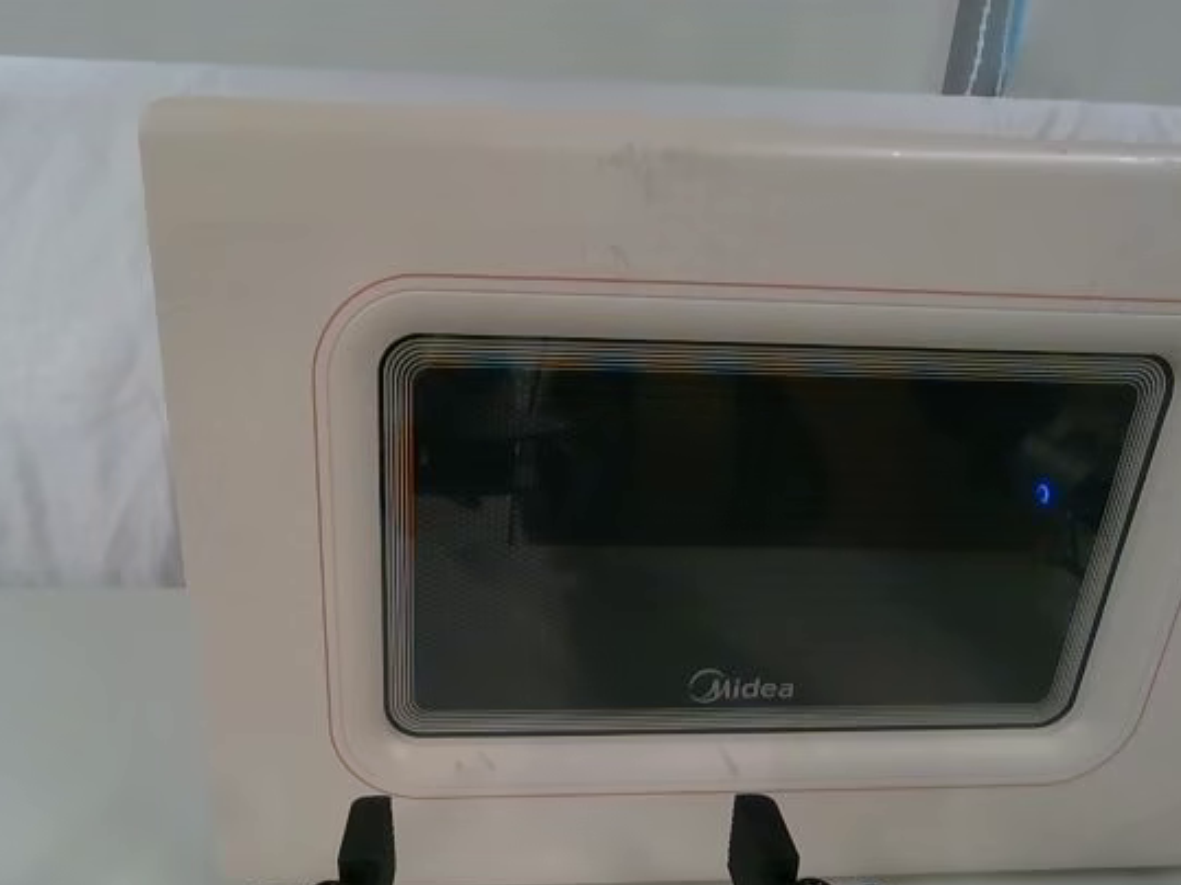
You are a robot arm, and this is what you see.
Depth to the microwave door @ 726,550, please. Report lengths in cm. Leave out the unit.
25.6
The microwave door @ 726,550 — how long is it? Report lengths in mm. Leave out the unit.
226
